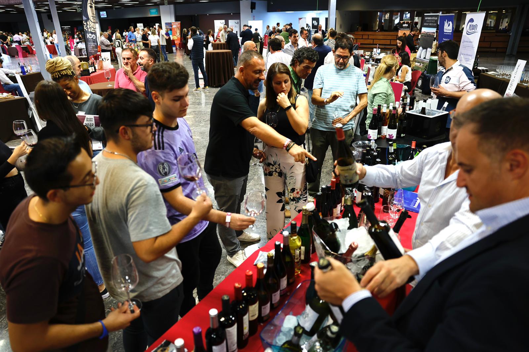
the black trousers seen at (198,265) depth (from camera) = 199 cm.
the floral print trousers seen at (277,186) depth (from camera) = 265 cm.
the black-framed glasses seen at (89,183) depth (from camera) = 118 cm.
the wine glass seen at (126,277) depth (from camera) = 128 cm.
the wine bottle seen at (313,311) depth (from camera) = 125 cm.
